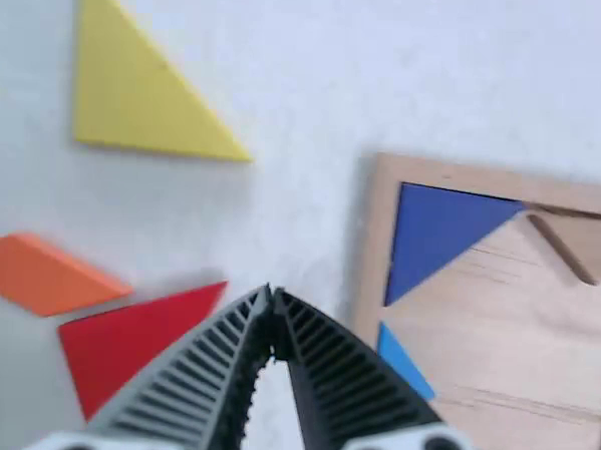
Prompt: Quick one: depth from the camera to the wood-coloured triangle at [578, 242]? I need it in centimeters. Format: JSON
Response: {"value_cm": 18.0}

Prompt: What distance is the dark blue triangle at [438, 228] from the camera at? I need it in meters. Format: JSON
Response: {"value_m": 0.173}

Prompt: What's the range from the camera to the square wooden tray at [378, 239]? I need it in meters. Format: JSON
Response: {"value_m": 0.175}

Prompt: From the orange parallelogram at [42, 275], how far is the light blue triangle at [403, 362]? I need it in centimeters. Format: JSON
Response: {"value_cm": 14.5}

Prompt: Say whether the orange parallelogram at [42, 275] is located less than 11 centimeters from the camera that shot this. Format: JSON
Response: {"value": false}

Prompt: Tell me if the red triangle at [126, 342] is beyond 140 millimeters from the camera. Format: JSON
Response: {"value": true}

